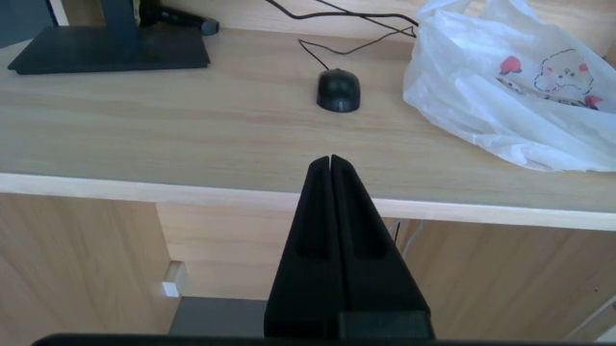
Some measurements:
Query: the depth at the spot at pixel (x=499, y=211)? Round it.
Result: 0.23 meters
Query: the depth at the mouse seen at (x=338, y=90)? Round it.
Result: 0.35 meters
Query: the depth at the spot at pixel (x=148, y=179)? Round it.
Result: 0.24 meters
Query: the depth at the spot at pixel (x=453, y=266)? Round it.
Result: 0.66 meters
